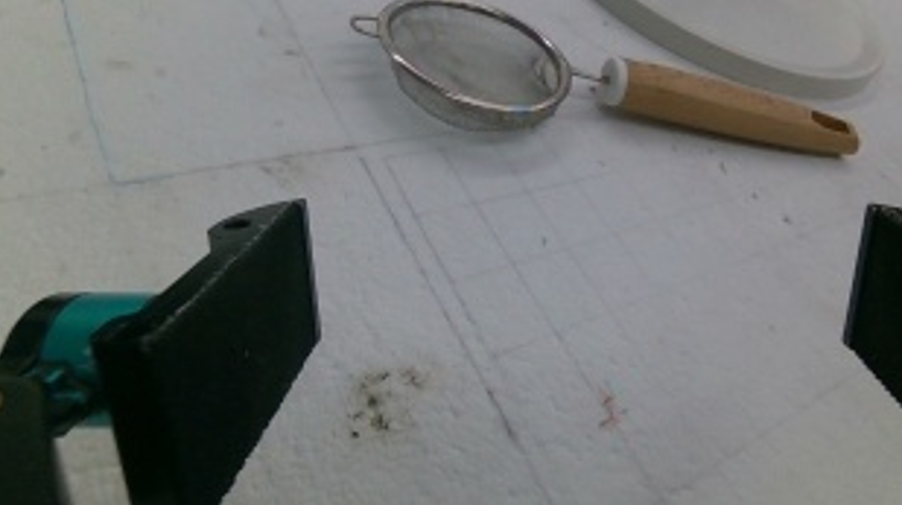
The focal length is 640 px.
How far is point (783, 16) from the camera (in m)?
0.35
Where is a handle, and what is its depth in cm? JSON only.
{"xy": [664, 94], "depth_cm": 24.1}
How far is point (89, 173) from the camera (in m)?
0.16
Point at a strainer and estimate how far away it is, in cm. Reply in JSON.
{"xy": [483, 71], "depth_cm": 24.2}
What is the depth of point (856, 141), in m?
0.28
